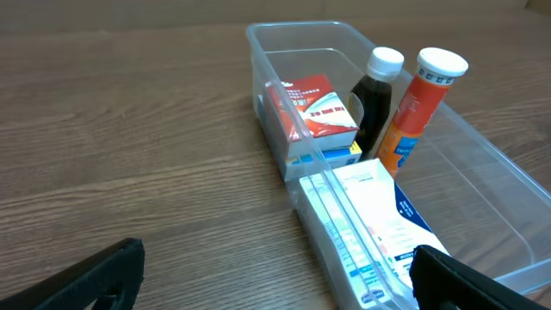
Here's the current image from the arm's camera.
### Which is the more distant of the spot at pixel (362, 297) and the spot at pixel (515, 153)?
the spot at pixel (515, 153)

### What's the as-the-crow-flies distance from the spot at pixel (520, 102) to the spot at pixel (538, 37) in cm?
36.6 cm

### Depth estimate for the spot at pixel (139, 188), please. Answer in cm.
26.9 cm

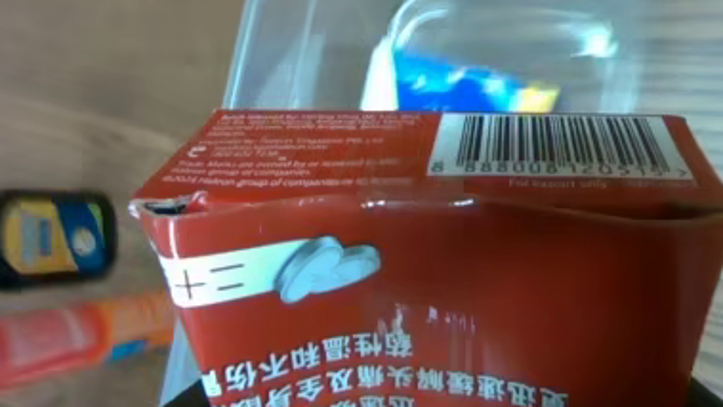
### Which is the more distant of the spot at pixel (588, 184) and the spot at pixel (77, 64)?
the spot at pixel (77, 64)

### What's the as-the-crow-flies distance from the spot at pixel (413, 96) to the spot at pixel (77, 64) in cm?
24.1 cm

### Depth estimate for the spot at pixel (294, 130), please. Answer in cm.
8.0 cm

